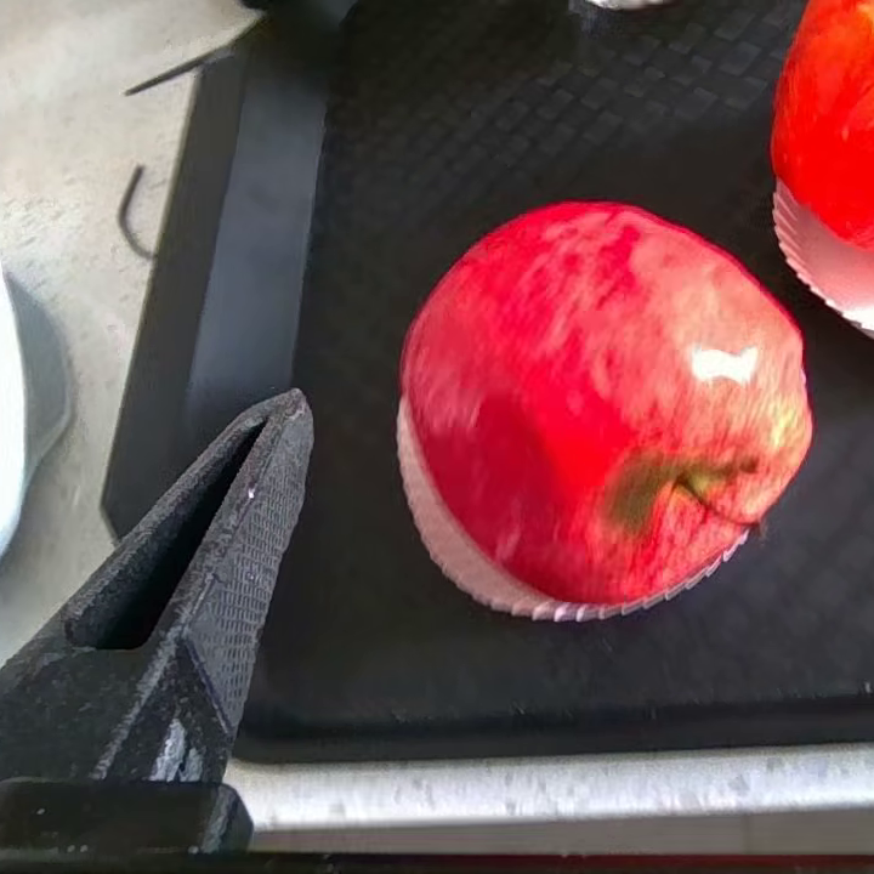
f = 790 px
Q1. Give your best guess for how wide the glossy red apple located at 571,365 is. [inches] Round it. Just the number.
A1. 3

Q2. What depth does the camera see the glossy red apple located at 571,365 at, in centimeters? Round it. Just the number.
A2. 13

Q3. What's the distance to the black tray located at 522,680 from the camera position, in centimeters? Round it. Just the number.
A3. 20

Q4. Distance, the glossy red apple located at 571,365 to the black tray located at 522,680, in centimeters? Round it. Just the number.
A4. 10

